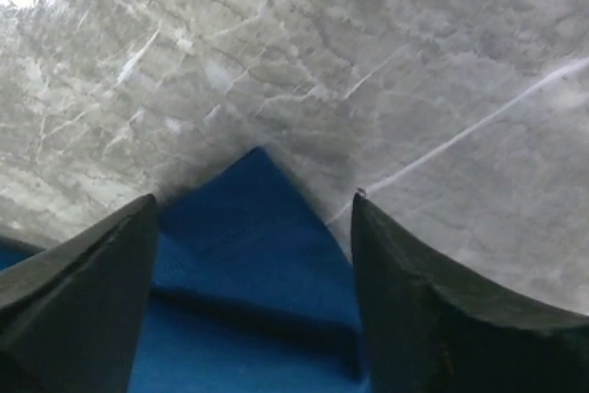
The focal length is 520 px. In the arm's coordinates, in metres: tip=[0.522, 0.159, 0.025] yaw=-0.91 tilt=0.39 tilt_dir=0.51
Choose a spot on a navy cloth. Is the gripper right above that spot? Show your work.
Navy cloth: pixel (250, 375)
Spot straight below the gripper: (251, 199)
Gap right in the picture ≈ -0.002 m
Gap up in the picture ≈ -0.060 m
Picture right, in the arm's axes = (cos(yaw), sin(yaw)) = (cos(-0.91), sin(-0.91)) = (0.614, -0.790)
Picture up, in the arm's axes = (-sin(yaw), cos(yaw)) = (0.790, 0.614)
Move = gap right × picture right + gap up × picture up = -0.002 × (0.614, -0.790) + (-0.060) × (0.790, 0.614) = (-0.049, -0.035) m
Goal = tip + move = (0.522, 0.159) + (-0.049, -0.035) = (0.473, 0.124) m
Distance to move = √((-0.049)² + (-0.035)²) = 0.060 m
Lined up (within 0.02 m)? 0.060 ≥ 0.02, so no
